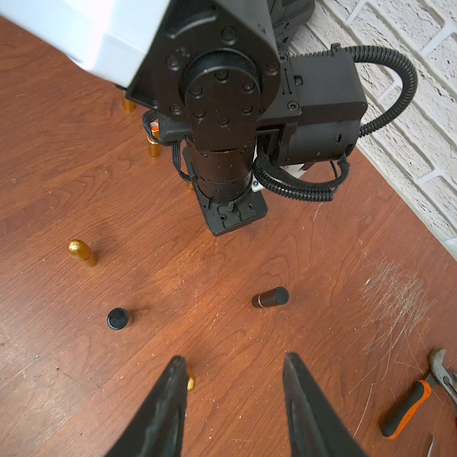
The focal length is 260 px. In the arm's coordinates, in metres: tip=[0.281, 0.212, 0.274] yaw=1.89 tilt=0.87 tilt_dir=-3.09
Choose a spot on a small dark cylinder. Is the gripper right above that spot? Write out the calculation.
Small dark cylinder: pixel (275, 297)
Where the gripper would land: (178, 341)
Gap right in the image: about 0.101 m
Gap up in the image: about 0.048 m
Image right, in the arm's axes = (cos(yaw), sin(yaw)) = (cos(1.89), sin(1.89)) = (-0.314, 0.949)
Image up, in the arm's axes = (-sin(yaw), cos(yaw)) = (-0.949, -0.314)
Move = gap right * image right + gap up * image up = 0.101 * (-0.314, 0.949) + 0.048 * (-0.949, -0.314) = (-0.077, 0.081) m
Goal = tip + move = (0.281, 0.212) + (-0.077, 0.081) = (0.204, 0.293) m
Length of the move = sqrt((-0.077)^2 + 0.081^2) = 0.112 m
Lined up (within 0.02 m)? 0.112 >= 0.02, so no
